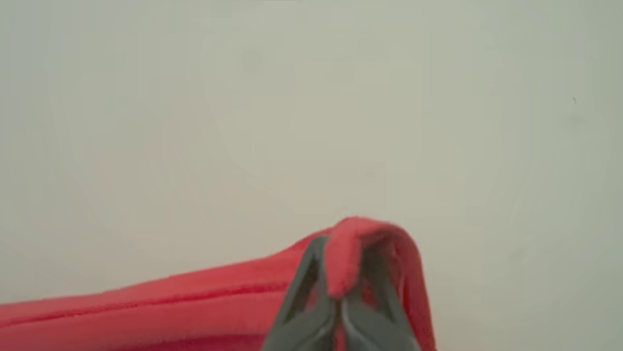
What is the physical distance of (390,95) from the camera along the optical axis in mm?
200

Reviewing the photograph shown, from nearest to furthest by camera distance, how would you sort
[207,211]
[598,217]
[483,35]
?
[483,35], [207,211], [598,217]

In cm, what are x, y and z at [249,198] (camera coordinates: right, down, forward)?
(-2.7, 1.0, 22.1)

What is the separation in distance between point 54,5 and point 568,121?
0.806ft

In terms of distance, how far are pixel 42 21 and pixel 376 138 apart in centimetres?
17.9

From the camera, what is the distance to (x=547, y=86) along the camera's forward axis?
18.6cm

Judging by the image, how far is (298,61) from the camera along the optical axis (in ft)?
0.697

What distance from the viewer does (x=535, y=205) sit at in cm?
25.4

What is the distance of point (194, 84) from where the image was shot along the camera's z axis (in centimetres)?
22.8

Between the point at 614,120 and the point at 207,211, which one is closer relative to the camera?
the point at 614,120

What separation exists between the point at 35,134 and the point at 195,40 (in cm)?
10.0

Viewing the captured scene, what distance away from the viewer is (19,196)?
25.6 centimetres

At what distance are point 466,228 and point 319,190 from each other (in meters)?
0.103

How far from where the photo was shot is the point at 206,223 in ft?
0.746

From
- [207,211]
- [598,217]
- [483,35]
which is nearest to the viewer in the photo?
[483,35]

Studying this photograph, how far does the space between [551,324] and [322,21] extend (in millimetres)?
212

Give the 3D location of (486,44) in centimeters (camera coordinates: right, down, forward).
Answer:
(6.8, -5.1, 18.9)

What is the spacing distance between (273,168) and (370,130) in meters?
0.045

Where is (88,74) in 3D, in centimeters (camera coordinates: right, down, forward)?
(-10.5, -4.7, 25.0)

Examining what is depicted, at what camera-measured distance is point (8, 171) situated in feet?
0.851

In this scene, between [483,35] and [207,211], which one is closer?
[483,35]

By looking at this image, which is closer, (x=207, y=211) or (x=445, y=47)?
(x=445, y=47)

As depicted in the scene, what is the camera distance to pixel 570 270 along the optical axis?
0.261 meters
